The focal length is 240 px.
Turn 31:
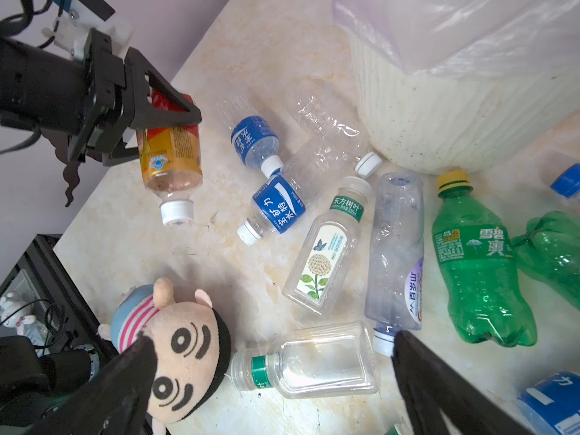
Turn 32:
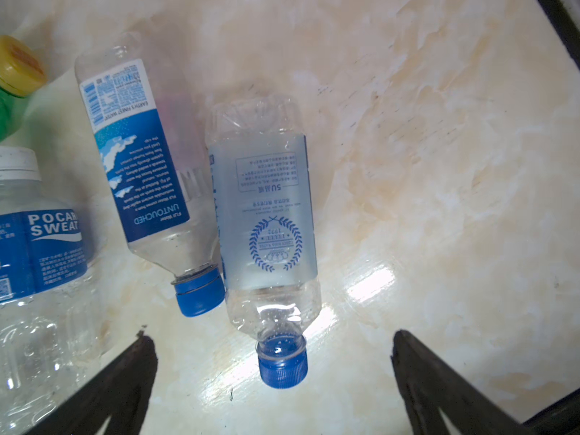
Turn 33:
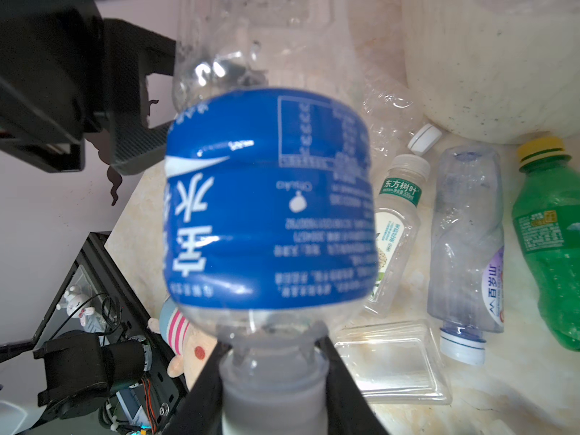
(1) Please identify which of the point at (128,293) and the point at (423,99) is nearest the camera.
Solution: point at (423,99)
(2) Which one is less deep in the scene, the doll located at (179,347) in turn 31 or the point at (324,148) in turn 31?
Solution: doll located at (179,347) in turn 31
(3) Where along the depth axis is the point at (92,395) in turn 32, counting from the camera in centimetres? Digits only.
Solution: 6.4
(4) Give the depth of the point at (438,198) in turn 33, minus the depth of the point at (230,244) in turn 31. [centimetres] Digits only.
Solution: -11.3
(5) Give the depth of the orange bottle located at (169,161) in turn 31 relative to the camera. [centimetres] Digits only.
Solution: 22.6
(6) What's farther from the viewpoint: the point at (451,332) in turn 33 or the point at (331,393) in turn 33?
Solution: point at (451,332) in turn 33
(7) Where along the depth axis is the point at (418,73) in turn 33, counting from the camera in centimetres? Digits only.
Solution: 26.0
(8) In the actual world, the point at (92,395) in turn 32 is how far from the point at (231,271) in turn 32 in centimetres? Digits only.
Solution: 7.8
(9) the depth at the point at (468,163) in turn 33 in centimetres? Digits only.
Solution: 24.7
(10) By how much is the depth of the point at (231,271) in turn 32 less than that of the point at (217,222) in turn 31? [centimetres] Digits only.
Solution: 25.2
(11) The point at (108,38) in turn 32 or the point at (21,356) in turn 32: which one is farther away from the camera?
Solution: point at (108,38) in turn 32
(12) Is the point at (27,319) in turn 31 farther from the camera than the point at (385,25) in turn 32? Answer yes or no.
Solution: yes
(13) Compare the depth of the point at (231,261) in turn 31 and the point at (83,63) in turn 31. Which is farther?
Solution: point at (231,261) in turn 31
